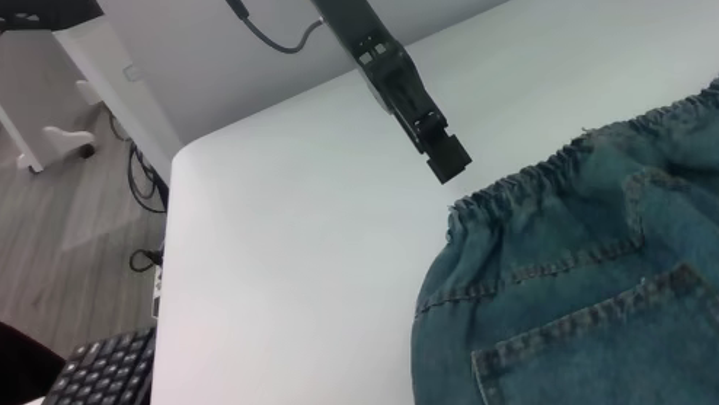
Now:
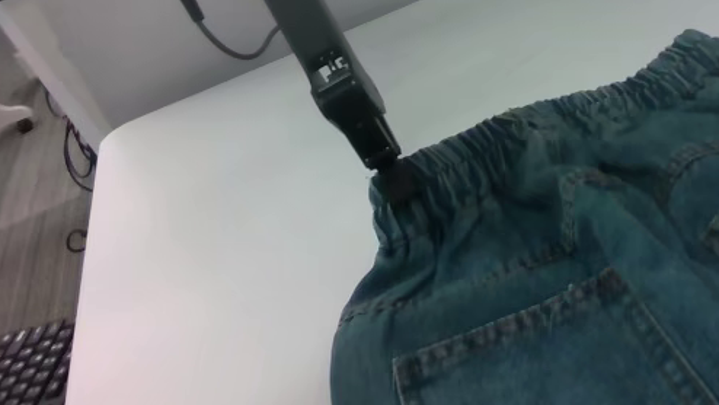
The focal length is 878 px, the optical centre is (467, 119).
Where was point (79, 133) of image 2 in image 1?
[142, 155]
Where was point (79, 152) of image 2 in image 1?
[142, 173]
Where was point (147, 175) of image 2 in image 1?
[220, 185]
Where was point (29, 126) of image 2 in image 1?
[91, 151]
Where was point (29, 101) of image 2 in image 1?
[91, 127]
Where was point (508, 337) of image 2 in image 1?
[583, 329]
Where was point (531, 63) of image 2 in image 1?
[592, 71]
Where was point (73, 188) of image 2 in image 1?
[135, 210]
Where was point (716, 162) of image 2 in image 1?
out of view
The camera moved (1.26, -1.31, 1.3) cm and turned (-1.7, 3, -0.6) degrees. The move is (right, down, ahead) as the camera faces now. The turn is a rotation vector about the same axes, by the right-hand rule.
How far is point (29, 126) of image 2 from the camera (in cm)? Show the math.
Match in image 1: (91, 151)
Lens distortion: small
Corrected for the turn = (91, 151) rotated by (1.7, -3, 0.6) degrees = (35, 121)
Shift in x = 35 - 29 = 6 px, too small to triangulate
Depth by eye ~ 292.9 cm
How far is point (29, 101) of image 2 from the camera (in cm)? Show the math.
Match in image 1: (91, 127)
Lens distortion: small
Corrected for the turn = (91, 127) rotated by (1.7, -3, 0.6) degrees = (35, 97)
Shift in x = 35 - 29 = 6 px, too small to triangulate
Depth by eye ~ 307.5 cm
